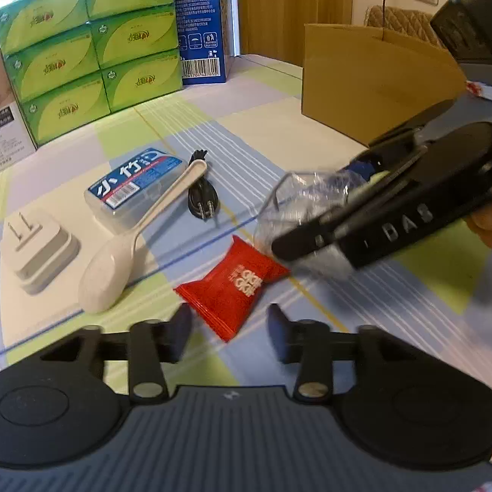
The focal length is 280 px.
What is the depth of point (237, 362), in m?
0.152
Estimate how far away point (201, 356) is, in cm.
15.6
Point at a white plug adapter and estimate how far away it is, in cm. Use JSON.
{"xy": [39, 249], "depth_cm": 18.0}
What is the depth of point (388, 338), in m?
0.080
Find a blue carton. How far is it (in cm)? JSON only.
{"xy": [202, 38], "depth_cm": 38.1}
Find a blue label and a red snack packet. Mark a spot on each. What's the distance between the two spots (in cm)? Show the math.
Blue label: at (138, 186), depth ~ 21.3 cm
Red snack packet: at (232, 284), depth ~ 17.1 cm
Offset in the image plane ~ 10.2 cm
Depth offset = 21.3 - 17.1 = 4.2 cm
Straight-line distance = sqrt(offset in the image plane**2 + depth offset**2) = sqrt(10.2**2 + 4.2**2) = 11.0 cm
